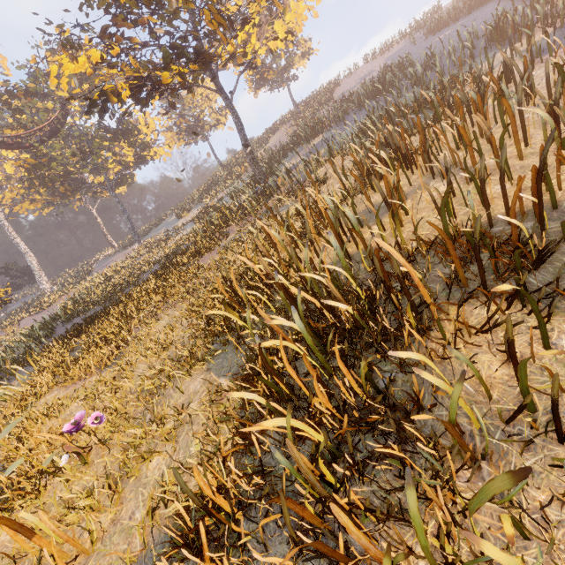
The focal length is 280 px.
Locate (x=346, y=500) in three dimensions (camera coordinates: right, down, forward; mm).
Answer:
(425, 1444, 1874)

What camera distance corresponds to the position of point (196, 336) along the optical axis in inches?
267

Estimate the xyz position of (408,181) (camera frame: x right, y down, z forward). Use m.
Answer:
(2.99, -2.40, 6.72)

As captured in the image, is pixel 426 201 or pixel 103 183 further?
pixel 103 183

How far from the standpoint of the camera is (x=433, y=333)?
10.3 feet

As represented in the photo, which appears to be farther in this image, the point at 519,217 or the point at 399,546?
the point at 519,217

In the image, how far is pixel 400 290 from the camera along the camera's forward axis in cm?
388

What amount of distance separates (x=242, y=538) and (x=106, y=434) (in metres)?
4.51

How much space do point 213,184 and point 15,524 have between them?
38.4 metres

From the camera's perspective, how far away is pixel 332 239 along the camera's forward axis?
428cm

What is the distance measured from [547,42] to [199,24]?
10366mm

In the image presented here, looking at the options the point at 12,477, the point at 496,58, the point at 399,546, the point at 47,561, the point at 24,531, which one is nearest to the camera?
the point at 399,546

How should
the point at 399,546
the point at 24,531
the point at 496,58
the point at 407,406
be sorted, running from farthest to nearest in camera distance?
1. the point at 496,58
2. the point at 24,531
3. the point at 407,406
4. the point at 399,546

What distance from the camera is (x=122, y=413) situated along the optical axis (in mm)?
5645

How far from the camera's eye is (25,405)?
27.3 feet

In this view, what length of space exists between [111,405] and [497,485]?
6912mm

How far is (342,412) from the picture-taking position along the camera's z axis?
2.84 meters

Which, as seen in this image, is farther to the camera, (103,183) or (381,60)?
(103,183)

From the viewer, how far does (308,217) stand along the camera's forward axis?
6586 mm

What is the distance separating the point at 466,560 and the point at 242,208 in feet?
48.2

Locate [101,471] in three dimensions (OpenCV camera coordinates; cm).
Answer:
(-306, 319, 477)

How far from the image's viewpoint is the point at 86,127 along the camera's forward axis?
26.9m

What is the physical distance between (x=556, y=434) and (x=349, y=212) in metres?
4.06
